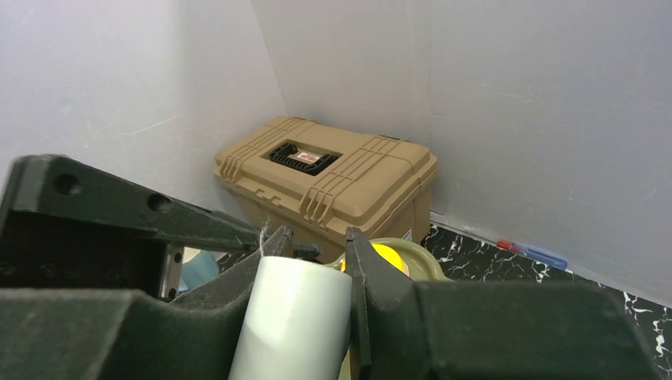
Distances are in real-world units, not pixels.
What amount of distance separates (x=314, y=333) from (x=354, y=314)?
0.037 feet

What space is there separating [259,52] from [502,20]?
0.530 meters

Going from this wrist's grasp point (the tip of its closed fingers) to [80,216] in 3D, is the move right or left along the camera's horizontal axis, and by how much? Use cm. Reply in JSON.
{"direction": "left", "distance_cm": 8.6}

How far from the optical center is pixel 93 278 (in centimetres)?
14.1

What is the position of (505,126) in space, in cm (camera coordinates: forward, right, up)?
(56.4, 27.8, 11.1)

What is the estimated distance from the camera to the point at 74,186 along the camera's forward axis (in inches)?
5.01

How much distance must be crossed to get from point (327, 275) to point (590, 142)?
557mm

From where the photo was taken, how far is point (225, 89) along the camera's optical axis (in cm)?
76.4

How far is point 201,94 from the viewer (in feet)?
2.385

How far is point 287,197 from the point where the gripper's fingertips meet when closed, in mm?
467

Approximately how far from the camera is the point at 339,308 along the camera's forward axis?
83 mm

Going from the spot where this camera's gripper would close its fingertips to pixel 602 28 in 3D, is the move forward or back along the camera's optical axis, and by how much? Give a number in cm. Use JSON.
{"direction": "forward", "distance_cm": 27.2}

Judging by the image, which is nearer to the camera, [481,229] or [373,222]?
[373,222]

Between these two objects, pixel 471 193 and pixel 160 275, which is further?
pixel 471 193

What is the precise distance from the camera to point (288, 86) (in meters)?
0.845

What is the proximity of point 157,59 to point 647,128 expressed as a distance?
78.6cm

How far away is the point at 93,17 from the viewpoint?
55.9 centimetres

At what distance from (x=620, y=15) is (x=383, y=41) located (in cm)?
33.9

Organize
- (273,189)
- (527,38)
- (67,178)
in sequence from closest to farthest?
(67,178) < (527,38) < (273,189)

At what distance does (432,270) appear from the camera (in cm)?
33.6

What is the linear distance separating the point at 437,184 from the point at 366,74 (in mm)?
269

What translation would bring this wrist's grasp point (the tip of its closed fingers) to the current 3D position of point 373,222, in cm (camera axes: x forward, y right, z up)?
(36.5, 6.3, -2.6)

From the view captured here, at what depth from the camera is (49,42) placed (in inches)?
20.76

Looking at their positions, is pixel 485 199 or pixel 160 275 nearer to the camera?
pixel 160 275

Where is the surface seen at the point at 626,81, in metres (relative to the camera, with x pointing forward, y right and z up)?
(0.430, 0.367, 0.142)

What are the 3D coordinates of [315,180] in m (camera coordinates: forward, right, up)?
(0.585, -0.035, 0.023)

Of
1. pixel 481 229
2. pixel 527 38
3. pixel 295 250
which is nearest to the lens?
pixel 295 250
